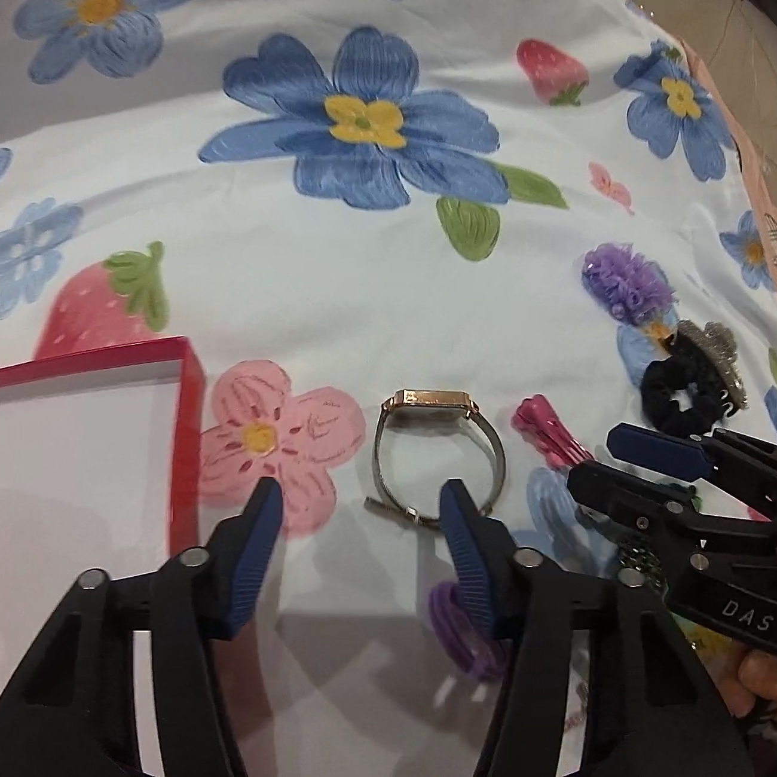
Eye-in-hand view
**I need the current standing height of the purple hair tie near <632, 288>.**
1.1 in

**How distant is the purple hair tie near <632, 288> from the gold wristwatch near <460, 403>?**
7.4 in

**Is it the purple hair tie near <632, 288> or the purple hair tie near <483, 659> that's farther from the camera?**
the purple hair tie near <632, 288>

